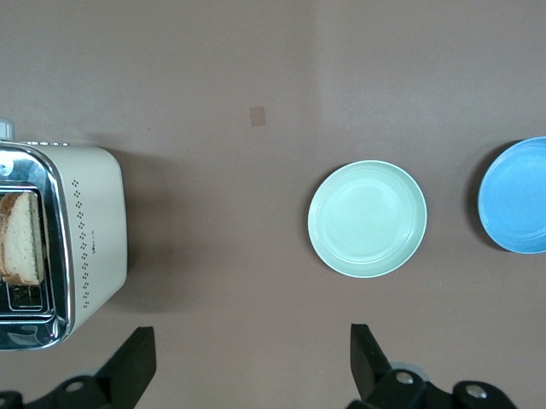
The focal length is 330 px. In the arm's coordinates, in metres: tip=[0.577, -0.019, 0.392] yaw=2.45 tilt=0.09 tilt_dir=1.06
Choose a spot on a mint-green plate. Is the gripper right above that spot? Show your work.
Mint-green plate: pixel (367, 218)
Spot straight below the gripper: (265, 202)
Offset right in the image ≈ 0.170 m
Offset up in the image ≈ -0.029 m
Image right, in the arm's axes = (cos(yaw), sin(yaw)) = (cos(2.45), sin(2.45)) = (-0.770, 0.638)
Image up, in the arm's axes = (-sin(yaw), cos(yaw)) = (-0.638, -0.770)
Move = offset right × image right + offset up × image up = 0.170 × (-0.770, 0.638) + (-0.029) × (-0.638, -0.770) = (-0.112, 0.131) m
Goal = tip + move = (0.577, -0.019) + (-0.112, 0.131) = (0.465, 0.112) m
Distance to move = √((-0.112)² + 0.131²) = 0.172 m
Lined up (within 0.02 m)? 0.172 ≥ 0.02, so no
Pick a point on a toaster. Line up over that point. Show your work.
Toaster: pixel (90, 231)
Spot straight below the gripper: (265, 202)
Offset right in the image ≈ -0.225 m
Offset up in the image ≈ -0.010 m
Image right, in the arm's axes = (cos(yaw), sin(yaw)) = (cos(2.45), sin(2.45)) = (-0.770, 0.638)
Image up, in the arm's axes = (-sin(yaw), cos(yaw)) = (-0.638, -0.770)
Move = offset right × image right + offset up × image up = -0.225 × (-0.770, 0.638) + (-0.010) × (-0.638, -0.770) = (0.180, -0.136) m
Goal = tip + move = (0.577, -0.019) + (0.180, -0.136) = (0.757, -0.155) m
Distance to move = √(0.180² + (-0.136)²) = 0.226 m
Lined up before the move (within 0.02 m)? 0.226 ≥ 0.02, so no
